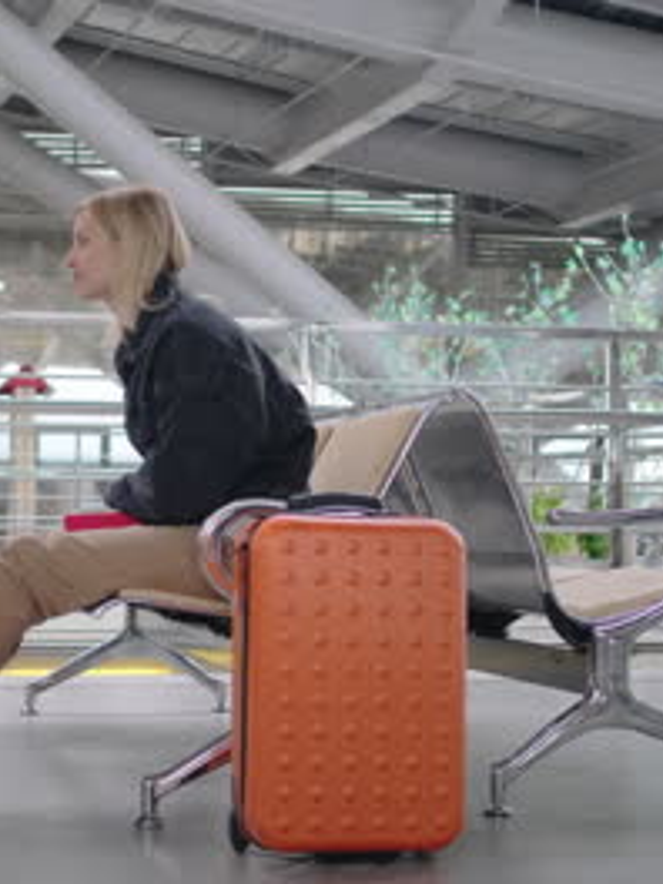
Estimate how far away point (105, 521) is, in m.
3.498
